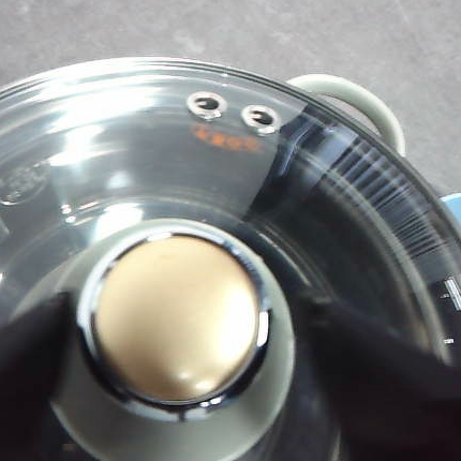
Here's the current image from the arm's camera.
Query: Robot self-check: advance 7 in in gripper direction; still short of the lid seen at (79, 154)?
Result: No.
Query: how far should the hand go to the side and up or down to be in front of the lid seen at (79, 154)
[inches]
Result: 1.8 in to the left and 0.8 in up to line up with the lid seen at (79, 154).
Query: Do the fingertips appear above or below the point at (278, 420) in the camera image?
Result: The fingertips appear above the point at (278, 420) in the camera image.
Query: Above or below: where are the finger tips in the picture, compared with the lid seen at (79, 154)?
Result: In the picture, the finger tips are below the lid seen at (79, 154).
